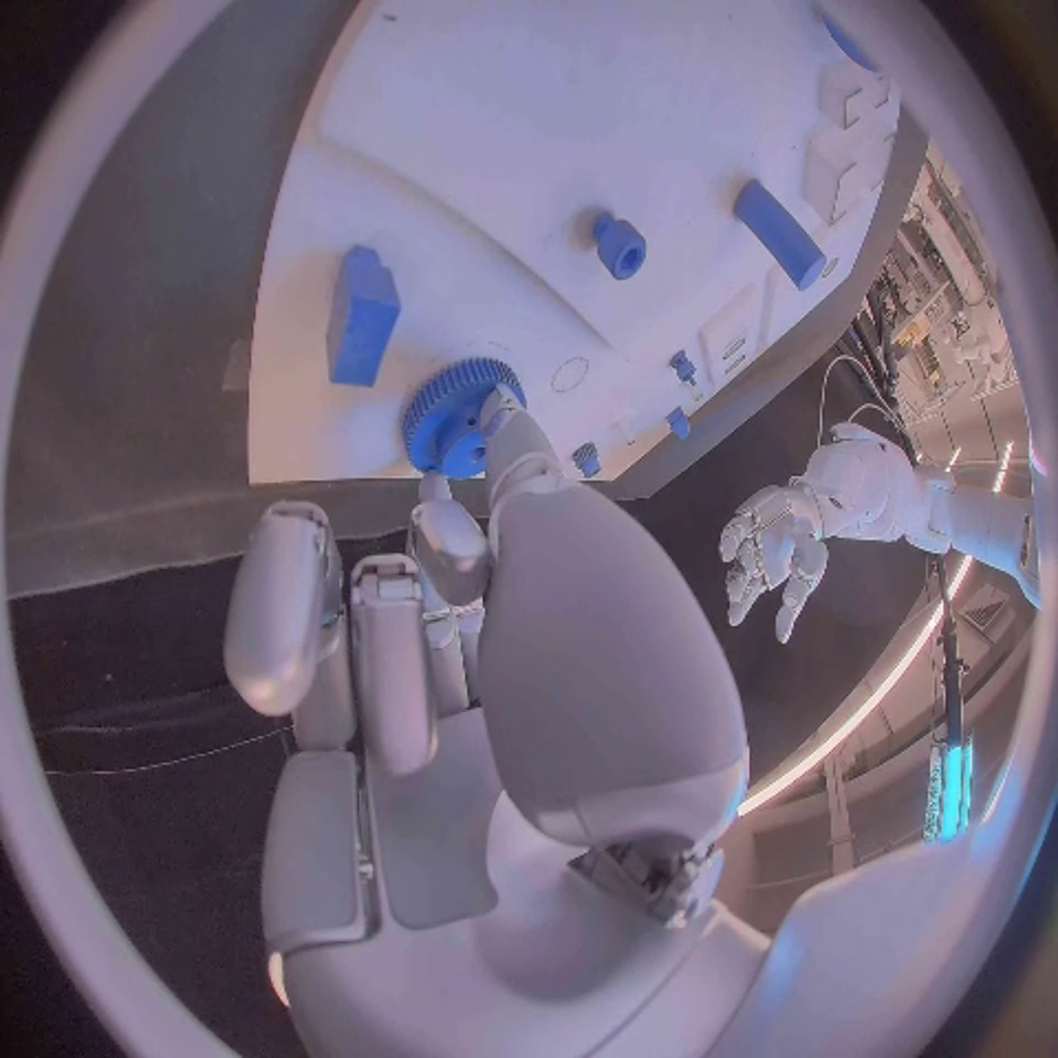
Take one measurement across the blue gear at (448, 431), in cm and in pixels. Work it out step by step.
Actual size ≈ 5.2 cm
Edges: (424, 471), (492, 360)
Size in pixels = √((492 - 424)² + (471 - 360)²) = 130 px
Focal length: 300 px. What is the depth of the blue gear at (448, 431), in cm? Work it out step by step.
Depth = focal length · actual size / size in pixels = 300 · 5.2 / 130 = 12.0 cm
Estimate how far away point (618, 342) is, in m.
0.127
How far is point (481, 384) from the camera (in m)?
0.115
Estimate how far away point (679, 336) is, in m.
0.165
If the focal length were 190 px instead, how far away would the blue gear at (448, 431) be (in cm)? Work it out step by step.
Depth = focal length · actual size / size in pixels = 190 · 5.2 / 130 = 7.6 cm
